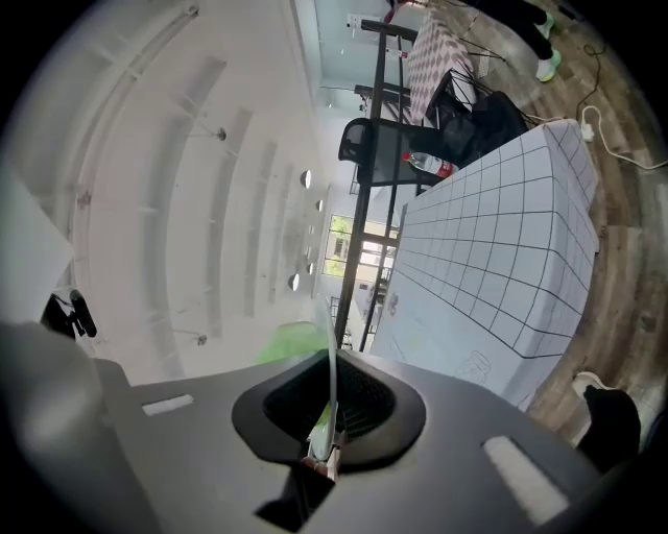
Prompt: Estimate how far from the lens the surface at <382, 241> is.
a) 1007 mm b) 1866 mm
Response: a

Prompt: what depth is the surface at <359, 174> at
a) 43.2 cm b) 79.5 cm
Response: b

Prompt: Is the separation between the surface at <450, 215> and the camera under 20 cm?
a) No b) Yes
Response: a

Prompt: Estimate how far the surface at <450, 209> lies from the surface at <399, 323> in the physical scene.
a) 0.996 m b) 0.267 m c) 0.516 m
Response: c

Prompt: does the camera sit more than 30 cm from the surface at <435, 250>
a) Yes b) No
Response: a

